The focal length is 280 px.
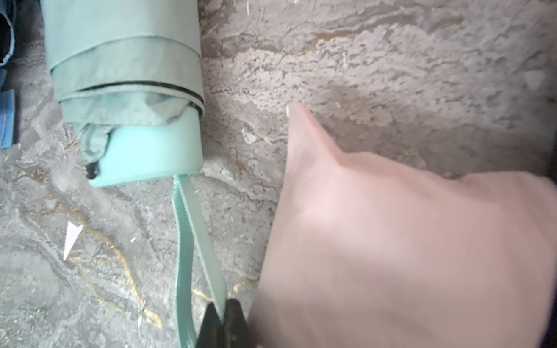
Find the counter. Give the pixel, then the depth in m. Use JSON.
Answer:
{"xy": [383, 15], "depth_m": 0.116}

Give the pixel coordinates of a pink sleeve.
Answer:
[406,278]

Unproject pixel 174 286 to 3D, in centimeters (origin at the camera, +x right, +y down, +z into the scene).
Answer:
(-4.8, 4.7, 12.5)

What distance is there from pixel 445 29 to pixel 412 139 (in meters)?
0.04

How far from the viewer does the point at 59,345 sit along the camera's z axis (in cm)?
13.3

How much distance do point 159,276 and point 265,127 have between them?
7.9 centimetres

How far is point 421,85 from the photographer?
11.4 cm

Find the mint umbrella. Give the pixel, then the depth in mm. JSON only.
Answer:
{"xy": [150, 151], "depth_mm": 86}

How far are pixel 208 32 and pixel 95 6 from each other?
4.9 centimetres

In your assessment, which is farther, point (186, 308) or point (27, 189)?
point (27, 189)

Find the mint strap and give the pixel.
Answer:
(196,241)

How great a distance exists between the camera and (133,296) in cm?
12.8

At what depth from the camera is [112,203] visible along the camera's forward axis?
131 millimetres

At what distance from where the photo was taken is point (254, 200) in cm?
12.0

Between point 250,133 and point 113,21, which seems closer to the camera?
point 113,21

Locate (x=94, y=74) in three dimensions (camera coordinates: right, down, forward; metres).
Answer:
(-0.063, -0.031, 0.086)

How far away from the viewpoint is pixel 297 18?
12.0 cm

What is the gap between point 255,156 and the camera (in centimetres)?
12.1

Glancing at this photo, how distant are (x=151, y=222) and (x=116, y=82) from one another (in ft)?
0.21

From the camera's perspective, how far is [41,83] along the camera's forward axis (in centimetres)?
13.9

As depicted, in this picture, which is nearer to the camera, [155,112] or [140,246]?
[155,112]
